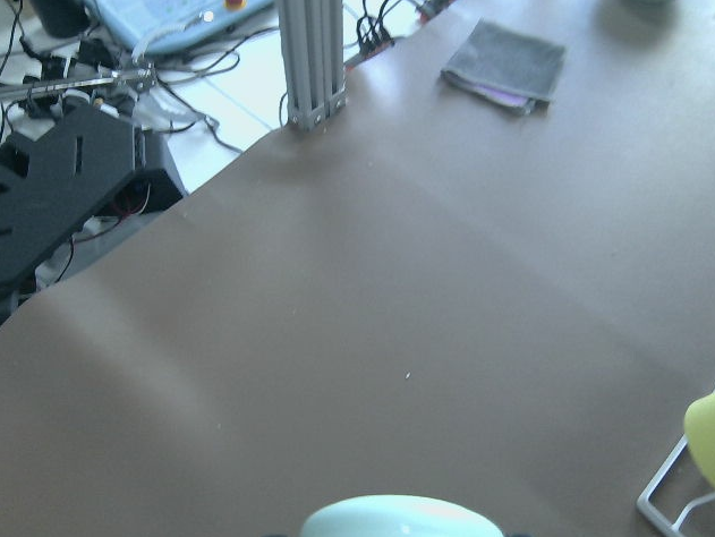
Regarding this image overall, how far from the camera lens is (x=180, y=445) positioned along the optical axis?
17.62 inches

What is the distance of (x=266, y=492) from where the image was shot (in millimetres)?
427

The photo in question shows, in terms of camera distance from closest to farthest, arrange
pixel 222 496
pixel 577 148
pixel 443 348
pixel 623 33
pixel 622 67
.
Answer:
pixel 222 496 → pixel 443 348 → pixel 577 148 → pixel 622 67 → pixel 623 33

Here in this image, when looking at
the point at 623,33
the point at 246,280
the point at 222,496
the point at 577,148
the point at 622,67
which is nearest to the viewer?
the point at 222,496

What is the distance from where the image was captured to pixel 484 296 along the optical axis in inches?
21.57

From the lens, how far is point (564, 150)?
0.69 meters

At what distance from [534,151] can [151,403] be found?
1.775 feet

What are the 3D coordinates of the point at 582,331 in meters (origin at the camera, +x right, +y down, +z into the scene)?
(0.225, 0.063, 0.526)

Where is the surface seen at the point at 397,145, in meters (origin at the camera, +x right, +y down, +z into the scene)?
(0.051, -0.159, 0.681)

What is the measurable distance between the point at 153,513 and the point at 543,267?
1.448 ft

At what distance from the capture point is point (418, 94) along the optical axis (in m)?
0.75

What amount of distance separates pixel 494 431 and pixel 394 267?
0.639ft

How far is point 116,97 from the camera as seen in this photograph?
0.82 metres

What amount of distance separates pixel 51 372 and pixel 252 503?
22.7 cm

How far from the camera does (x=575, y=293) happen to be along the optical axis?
1.815 feet

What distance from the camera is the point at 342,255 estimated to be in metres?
0.57

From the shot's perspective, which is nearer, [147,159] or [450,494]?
[450,494]

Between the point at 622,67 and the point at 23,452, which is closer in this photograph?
the point at 23,452

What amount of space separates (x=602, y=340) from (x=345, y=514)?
478 millimetres

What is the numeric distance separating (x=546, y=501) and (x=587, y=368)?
0.447 feet

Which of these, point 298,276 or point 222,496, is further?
point 298,276

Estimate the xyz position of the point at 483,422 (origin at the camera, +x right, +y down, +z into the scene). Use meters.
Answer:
(0.112, 0.136, 0.467)

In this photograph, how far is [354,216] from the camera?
607 mm
